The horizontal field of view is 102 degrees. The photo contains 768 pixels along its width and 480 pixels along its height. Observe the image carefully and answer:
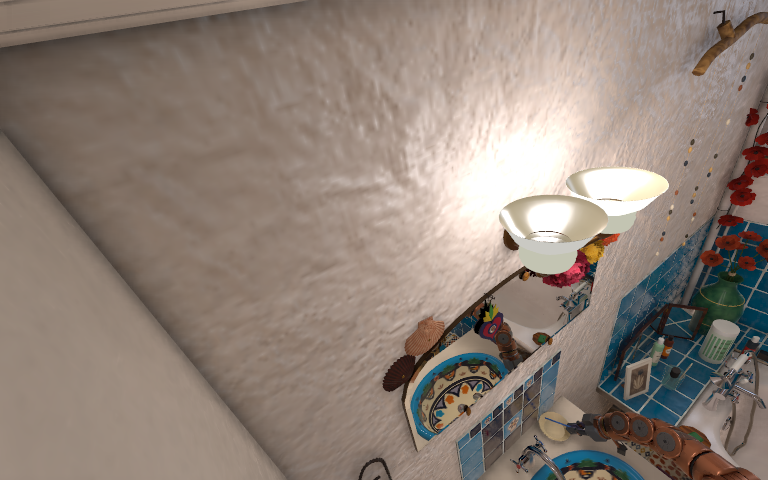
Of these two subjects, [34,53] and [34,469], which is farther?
[34,53]

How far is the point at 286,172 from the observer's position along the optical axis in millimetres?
392

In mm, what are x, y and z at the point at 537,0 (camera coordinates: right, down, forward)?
(249, -388, 504)

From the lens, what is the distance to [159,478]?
234 mm

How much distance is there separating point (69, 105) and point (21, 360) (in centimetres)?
22.5

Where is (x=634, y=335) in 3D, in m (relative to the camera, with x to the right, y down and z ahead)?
(1.292, 0.492, 1.605)

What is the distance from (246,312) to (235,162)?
204 millimetres

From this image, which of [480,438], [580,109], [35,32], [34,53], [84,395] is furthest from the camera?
[480,438]

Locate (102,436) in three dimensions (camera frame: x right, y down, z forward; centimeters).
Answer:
(-18.1, 12.6, 20.0)

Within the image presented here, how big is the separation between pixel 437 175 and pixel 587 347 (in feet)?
3.957

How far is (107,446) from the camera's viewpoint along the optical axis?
20.0 cm

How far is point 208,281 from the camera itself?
1.278 ft

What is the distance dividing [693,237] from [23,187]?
7.252ft

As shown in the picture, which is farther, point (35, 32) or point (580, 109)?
point (580, 109)

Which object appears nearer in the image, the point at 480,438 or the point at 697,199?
the point at 480,438

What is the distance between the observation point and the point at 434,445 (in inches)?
34.50

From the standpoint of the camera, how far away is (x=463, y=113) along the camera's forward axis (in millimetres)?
507

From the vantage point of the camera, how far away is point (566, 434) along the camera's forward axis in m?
1.195

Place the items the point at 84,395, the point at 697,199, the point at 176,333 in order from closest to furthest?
the point at 84,395
the point at 176,333
the point at 697,199

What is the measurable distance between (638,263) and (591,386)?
700 millimetres

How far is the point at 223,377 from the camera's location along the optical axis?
17.67 inches

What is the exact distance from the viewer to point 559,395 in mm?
1322

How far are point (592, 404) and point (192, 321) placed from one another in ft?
6.720
